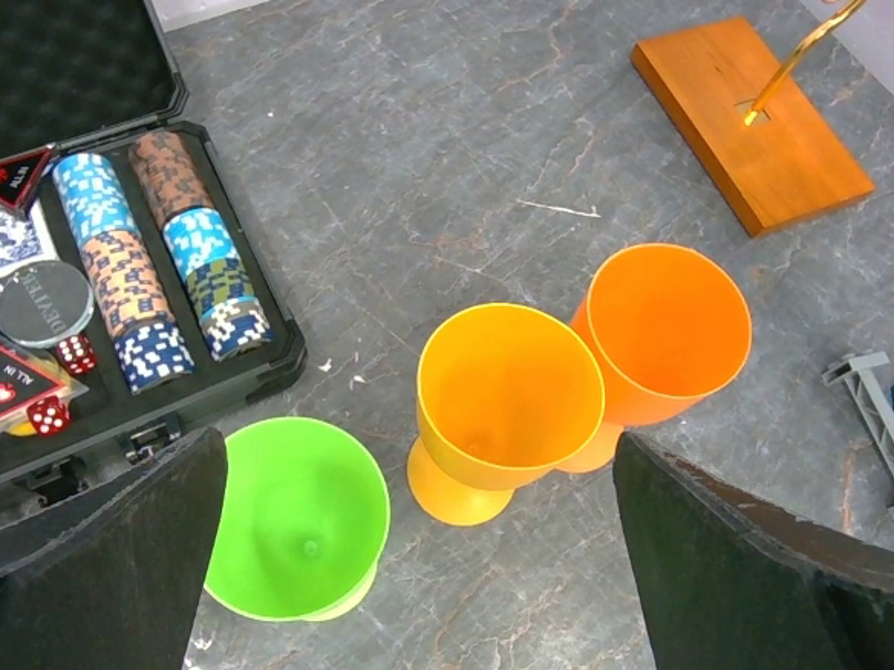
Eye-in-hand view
Q: For a loop over y counting down from height-1 in top-left-origin pixel coordinates, which is reached first, the orange cup @ <662, 317> or the green cup @ <305, 500>?
A: the orange cup
B: the green cup
A: B
Q: Scanning upward from the bottom edge of the image, which of the orange cup @ <662, 317> or the green cup @ <305, 500> do you hit last?
A: the orange cup
B: the green cup
A: A
Q: On which side of the orange cup @ <662, 317>, right or left as the camera sees it, should a brace go so it doesn't tip when the gripper pulls it sideways?
A: left
B: right
A: A
Q: If this photo were mirrored side-to-side, on which side of centre would the green cup @ <305, 500> be: left or right?
A: right
B: left
A: A
Q: Viewed in portrait after a clockwise quarter-turn, does the orange cup @ <662, 317> lie toward the top or bottom?
A: bottom
B: top
A: A
Q: Moving sideways at a steady speed, the green cup @ <305, 500> would exit the picture slowest by heading which way, left or right?
A: left
B: right
A: B
